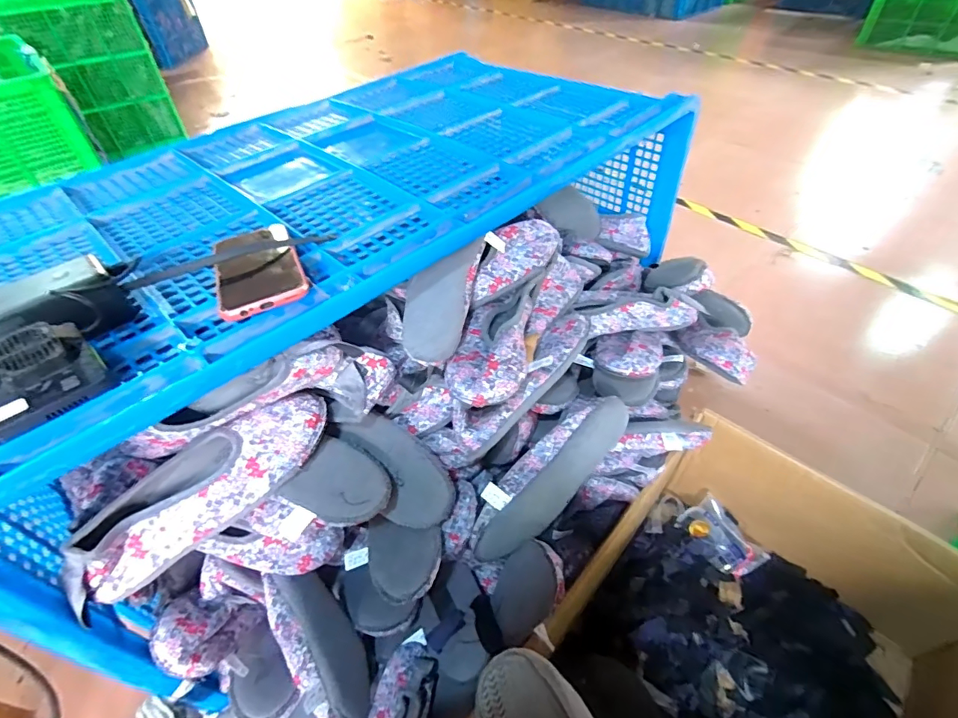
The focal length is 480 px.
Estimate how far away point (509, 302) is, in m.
0.56
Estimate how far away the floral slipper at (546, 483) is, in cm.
61.4
